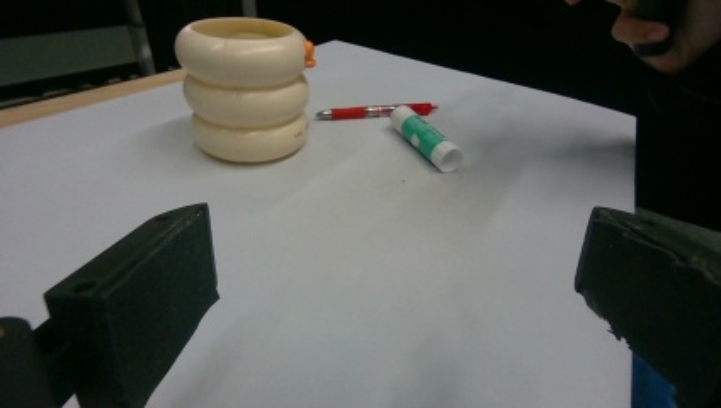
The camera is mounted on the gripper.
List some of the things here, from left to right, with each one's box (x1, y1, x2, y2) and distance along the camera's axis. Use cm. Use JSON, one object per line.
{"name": "cream ribbed cup", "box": [175, 17, 313, 163], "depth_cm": 27.3}
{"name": "red pen", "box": [316, 102, 437, 121], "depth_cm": 43.3}
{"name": "green white glue stick", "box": [391, 105, 463, 173], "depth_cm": 35.7}

